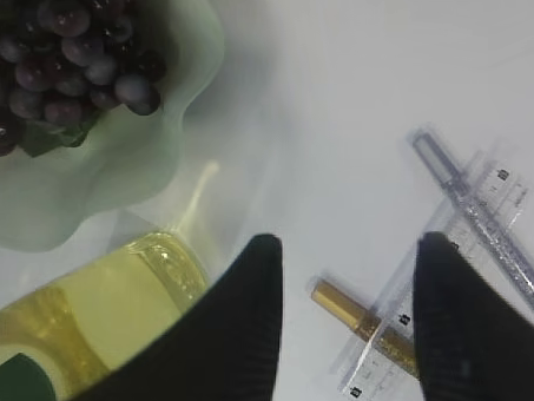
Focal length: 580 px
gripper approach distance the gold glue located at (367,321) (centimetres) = 17.3
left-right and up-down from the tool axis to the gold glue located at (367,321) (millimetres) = 13 to the right / 156 down
